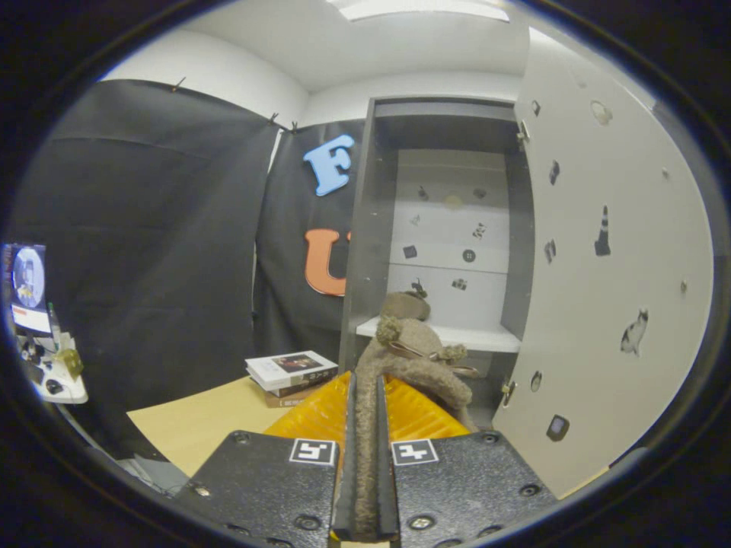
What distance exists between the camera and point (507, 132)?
1.491 feet

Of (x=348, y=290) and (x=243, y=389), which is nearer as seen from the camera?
(x=348, y=290)

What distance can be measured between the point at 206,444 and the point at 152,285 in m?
0.69

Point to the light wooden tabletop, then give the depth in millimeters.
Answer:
(204, 422), 421 millimeters

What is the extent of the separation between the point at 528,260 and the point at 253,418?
31.15 inches

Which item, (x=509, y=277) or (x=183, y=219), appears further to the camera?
(x=183, y=219)

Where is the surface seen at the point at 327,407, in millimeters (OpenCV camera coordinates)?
(-18, 70, 99)

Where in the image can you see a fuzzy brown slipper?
(414, 358)

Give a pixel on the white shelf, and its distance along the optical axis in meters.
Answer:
(479, 337), 0.462 meters

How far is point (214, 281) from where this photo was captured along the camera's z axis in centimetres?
92.3

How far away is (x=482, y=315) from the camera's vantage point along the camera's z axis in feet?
2.07

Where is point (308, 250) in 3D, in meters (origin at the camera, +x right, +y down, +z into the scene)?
(-0.234, -0.111, 1.009)

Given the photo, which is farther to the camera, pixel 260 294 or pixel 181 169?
pixel 260 294

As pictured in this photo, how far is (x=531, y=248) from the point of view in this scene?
0.42 meters

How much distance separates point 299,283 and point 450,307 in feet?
2.04

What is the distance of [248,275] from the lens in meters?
1.06

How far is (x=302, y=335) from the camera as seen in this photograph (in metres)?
0.99

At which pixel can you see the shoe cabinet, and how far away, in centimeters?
(369,229), 52.4 centimeters

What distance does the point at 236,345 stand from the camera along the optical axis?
1.00 meters

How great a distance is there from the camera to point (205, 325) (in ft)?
2.90

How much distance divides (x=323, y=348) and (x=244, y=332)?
40.4 cm
